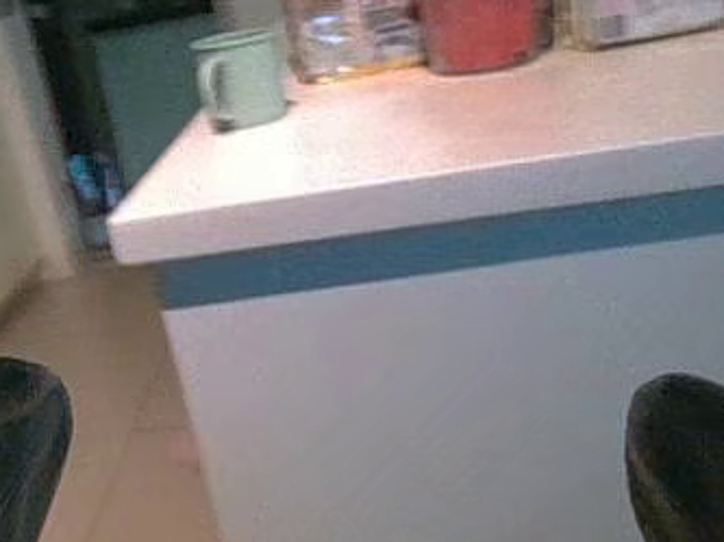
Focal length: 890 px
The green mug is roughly 7.2 cm across.
